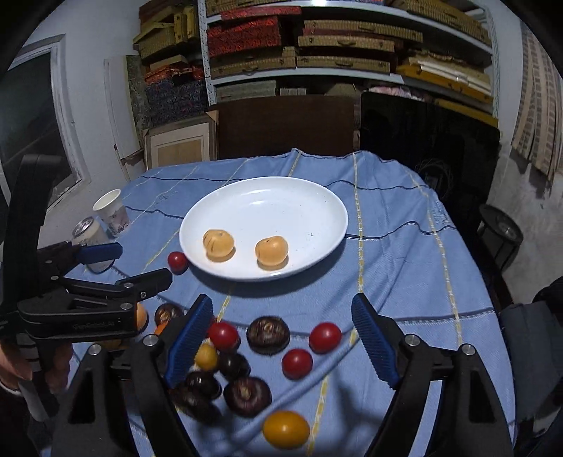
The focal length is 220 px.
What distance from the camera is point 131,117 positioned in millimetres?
1125

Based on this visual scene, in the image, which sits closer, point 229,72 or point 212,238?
point 212,238

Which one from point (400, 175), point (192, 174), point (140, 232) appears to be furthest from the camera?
point (192, 174)

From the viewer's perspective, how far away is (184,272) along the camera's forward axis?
0.287 metres

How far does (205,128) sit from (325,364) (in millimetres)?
1402

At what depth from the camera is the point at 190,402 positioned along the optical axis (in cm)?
12.7

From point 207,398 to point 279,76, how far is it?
4.532 ft

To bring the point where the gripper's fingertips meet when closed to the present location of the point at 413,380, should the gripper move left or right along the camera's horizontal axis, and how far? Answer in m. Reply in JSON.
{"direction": "right", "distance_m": 0.043}

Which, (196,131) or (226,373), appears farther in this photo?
(196,131)

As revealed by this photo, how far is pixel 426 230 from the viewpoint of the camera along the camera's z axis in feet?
1.018

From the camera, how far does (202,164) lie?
60.7 centimetres

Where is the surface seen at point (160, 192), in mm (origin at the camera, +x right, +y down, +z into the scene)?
(-327, -128, 507)

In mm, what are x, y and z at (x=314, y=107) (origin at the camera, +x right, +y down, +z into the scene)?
(177, -751, 1056)

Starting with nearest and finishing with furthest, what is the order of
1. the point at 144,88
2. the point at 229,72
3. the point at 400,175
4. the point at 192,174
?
the point at 400,175, the point at 192,174, the point at 229,72, the point at 144,88

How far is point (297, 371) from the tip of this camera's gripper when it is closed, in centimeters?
8.8

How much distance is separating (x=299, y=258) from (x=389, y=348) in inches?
8.54

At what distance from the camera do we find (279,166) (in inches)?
21.14

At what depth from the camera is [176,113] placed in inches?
49.36

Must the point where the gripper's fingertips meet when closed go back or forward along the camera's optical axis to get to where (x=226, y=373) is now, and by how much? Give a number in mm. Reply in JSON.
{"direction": "forward", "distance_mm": 38}

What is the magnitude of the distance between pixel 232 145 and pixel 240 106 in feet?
0.852

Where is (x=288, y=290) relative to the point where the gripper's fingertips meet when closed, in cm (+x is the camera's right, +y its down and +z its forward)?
(0.6, 2.5, 12.8)

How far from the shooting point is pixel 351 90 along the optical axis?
3.329ft

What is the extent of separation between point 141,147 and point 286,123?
1.131 metres

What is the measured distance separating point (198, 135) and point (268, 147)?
0.469 metres

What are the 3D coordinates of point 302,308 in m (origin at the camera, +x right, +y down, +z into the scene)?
(0.023, 0.078, 0.237)

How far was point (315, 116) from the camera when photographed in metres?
1.086

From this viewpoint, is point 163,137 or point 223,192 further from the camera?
point 163,137
